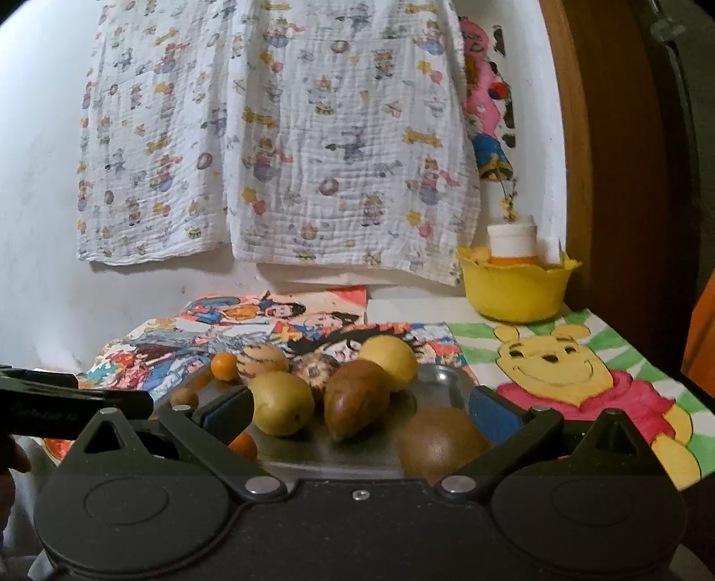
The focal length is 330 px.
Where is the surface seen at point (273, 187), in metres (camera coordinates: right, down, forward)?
(-0.162, -0.223, 0.575)

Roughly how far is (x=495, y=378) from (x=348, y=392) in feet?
0.577

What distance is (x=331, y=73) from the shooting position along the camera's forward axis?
20.45 inches

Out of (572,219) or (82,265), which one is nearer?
(572,219)

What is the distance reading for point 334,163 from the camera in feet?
1.882

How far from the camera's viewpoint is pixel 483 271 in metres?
0.465

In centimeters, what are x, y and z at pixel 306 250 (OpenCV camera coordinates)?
(-10.3, -10.9, 61.5)

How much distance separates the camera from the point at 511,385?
0.324 meters

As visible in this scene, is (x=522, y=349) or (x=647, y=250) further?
(x=647, y=250)

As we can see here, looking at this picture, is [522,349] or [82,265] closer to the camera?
[522,349]

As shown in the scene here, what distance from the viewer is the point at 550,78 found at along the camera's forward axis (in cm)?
46.2

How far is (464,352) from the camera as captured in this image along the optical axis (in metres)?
0.408

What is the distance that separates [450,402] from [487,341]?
172 mm

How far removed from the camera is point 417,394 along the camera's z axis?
12.59 inches

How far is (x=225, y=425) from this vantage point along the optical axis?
0.319ft

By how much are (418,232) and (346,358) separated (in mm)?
294

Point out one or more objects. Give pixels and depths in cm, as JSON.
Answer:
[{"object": "yellow fruit", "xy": [282, 402], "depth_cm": 24.3}, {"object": "brown kiwi", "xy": [440, 443], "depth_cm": 18.0}, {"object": "yellow bowl", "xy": [514, 291], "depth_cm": 44.9}, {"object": "dark metal tray", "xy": [443, 380], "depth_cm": 33.8}, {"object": "striped melon", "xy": [262, 361], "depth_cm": 32.7}, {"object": "brown fruit", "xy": [355, 398], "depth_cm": 25.2}]

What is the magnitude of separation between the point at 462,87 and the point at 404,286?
41.2 centimetres
